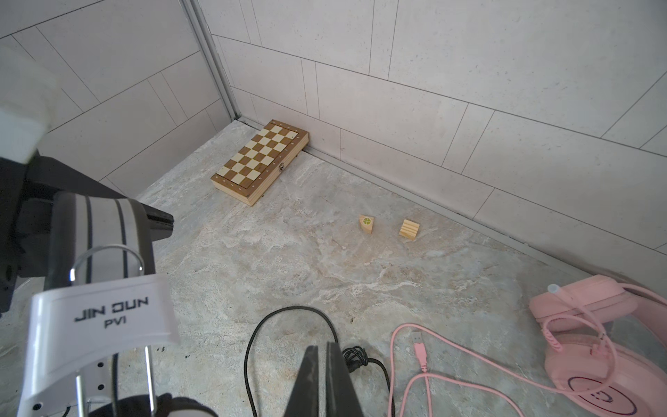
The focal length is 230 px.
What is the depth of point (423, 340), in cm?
36.8
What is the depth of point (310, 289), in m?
0.43
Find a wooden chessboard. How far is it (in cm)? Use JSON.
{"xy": [253, 168], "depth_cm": 55.8}
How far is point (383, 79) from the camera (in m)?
0.41
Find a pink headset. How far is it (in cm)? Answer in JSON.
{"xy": [587, 362], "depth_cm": 26.7}
